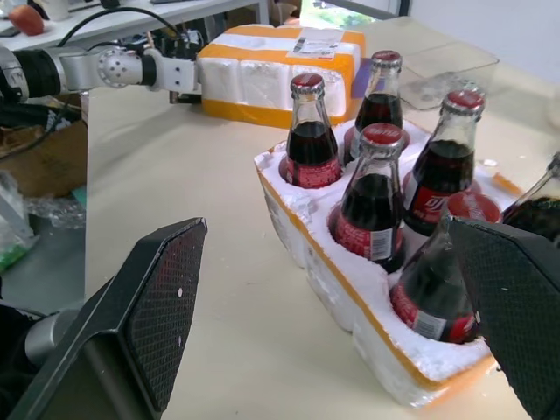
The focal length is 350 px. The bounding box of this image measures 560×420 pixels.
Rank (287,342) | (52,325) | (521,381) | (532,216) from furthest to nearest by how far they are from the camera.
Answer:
(52,325) > (287,342) > (532,216) > (521,381)

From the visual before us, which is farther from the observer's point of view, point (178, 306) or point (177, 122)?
point (177, 122)

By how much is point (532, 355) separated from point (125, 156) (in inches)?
21.70

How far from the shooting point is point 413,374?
0.201 metres

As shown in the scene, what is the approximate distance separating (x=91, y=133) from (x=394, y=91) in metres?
0.498

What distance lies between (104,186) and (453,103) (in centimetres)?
44.2

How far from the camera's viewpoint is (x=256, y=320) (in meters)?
0.319

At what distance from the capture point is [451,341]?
209mm

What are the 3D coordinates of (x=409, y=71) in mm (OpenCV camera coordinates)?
(241, -249, 621)

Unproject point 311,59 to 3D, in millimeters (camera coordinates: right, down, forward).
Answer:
(51, -217, 498)

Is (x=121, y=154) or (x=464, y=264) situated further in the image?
(x=121, y=154)

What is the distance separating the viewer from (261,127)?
54.9cm

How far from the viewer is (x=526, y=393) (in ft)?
0.226

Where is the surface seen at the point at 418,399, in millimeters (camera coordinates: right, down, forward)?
(95, 127, 229)

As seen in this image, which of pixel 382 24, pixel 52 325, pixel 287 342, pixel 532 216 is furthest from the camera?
pixel 382 24

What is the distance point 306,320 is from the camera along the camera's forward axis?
0.314 meters

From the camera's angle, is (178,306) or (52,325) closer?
(178,306)

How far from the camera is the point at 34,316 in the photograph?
47.5cm

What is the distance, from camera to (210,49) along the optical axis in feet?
1.796

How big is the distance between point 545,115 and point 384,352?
464 mm

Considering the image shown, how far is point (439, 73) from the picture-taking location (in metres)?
0.599

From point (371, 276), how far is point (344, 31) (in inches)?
18.73
